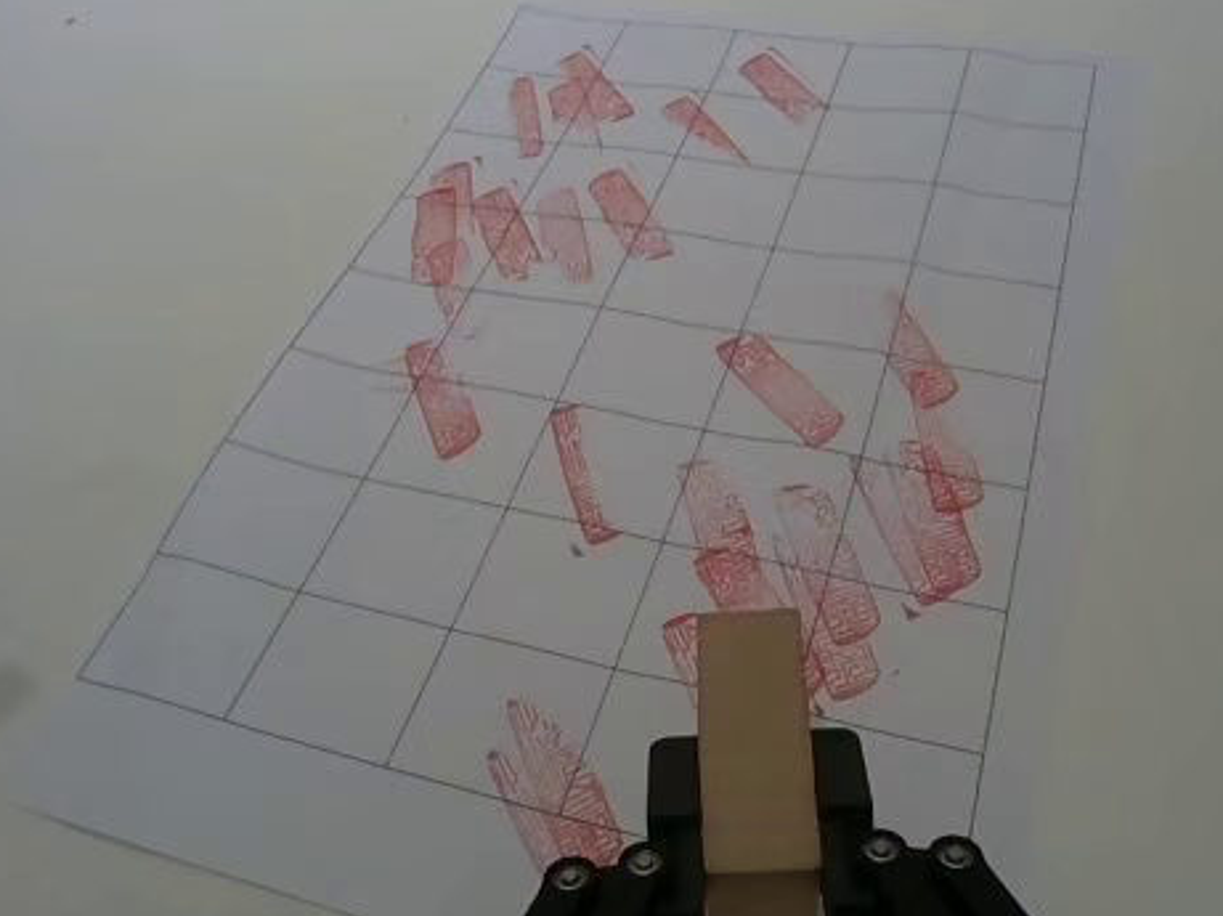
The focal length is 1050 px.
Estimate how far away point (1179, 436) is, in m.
0.250
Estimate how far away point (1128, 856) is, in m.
0.199
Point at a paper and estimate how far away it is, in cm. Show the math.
Pixel: (685, 343)
Edges: (268, 372), (1015, 567)
Span in pixels = √((1015 - 268)² + (567 - 372)²) = 772 px
Physical span ≈ 20.1 cm
Distance from the camera = focal length × physical span / span in pixels = 1050 × 20.1 / 772 = 27.3 cm
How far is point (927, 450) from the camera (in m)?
0.253
